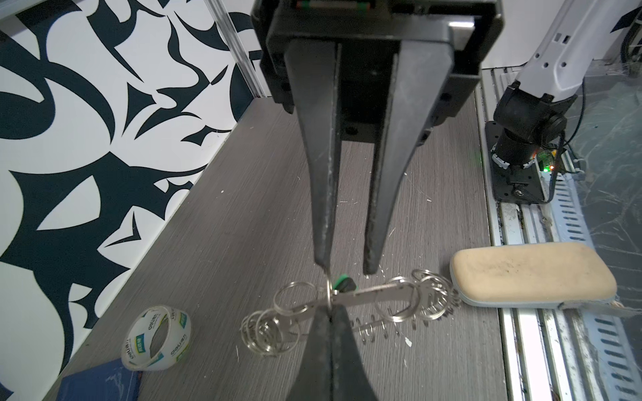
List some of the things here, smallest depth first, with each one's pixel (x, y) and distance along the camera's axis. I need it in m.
1. beige eraser block: [549, 272]; 0.290 m
2. white tape roll: [136, 356]; 0.370 m
3. dark blue box: [110, 381]; 0.371 m

